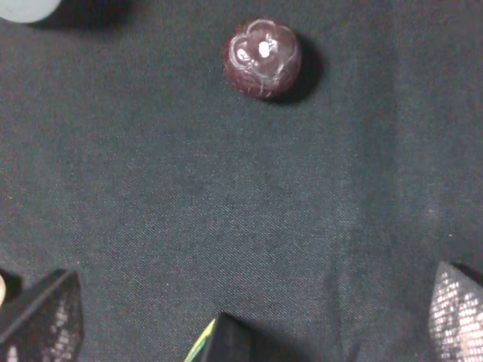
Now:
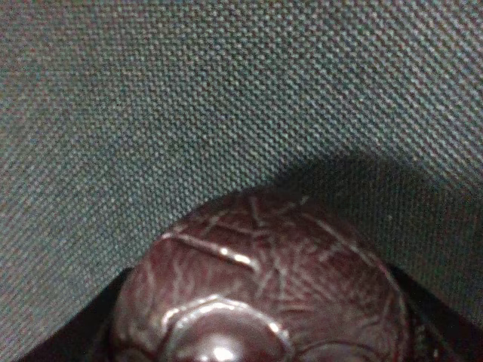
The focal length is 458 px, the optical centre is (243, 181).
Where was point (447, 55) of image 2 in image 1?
out of view
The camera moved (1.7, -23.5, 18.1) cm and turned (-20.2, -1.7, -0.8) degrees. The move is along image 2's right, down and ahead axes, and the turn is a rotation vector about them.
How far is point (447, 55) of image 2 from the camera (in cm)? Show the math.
Match in image 1: out of view, so can't triangulate
Estimated depth ≈ 11.4 cm
